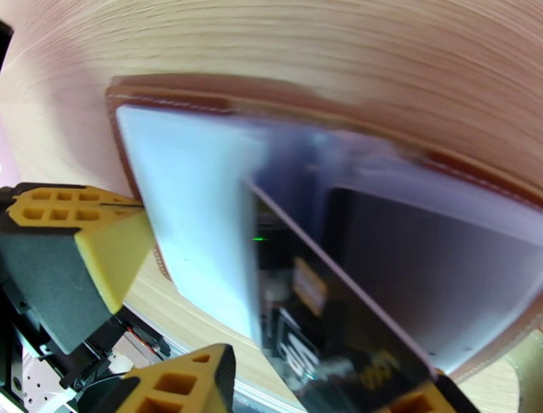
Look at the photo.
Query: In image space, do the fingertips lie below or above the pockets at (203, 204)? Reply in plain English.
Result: In the image, the fingertips are below the pockets at (203, 204).
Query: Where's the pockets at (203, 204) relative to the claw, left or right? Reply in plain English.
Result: To center on the pockets at (203, 204), the arm must translate left.
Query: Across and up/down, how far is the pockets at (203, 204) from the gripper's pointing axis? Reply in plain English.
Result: In the gripper's frame, pointing the fingers straight at the pockets at (203, 204) calls for a shift of 2.4 cm left and 5.0 cm up.
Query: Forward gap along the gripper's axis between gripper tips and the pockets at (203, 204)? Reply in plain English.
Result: Depth-wise, along the approach, the pockets at (203, 204) lie in front of the fingers by 1.6 cm.
